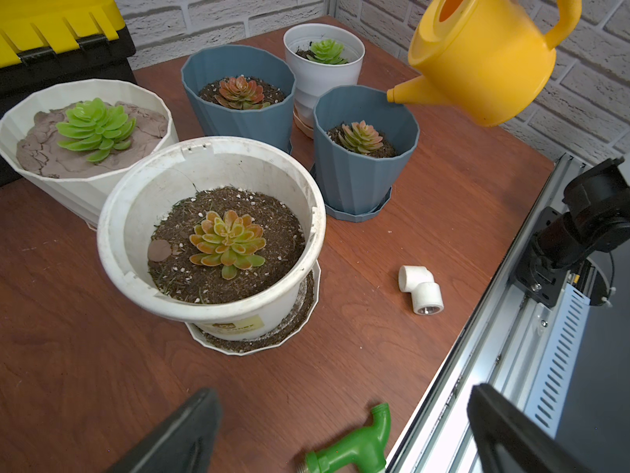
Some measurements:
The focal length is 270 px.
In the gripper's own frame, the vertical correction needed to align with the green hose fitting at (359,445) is 18.6 centimetres down.
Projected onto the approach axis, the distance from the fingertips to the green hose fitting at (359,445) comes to 8.2 centimetres.
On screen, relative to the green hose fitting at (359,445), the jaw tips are higher.
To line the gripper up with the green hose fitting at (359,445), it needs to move 1.3 centimetres to the right.
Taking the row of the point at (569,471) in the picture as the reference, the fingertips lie above it.
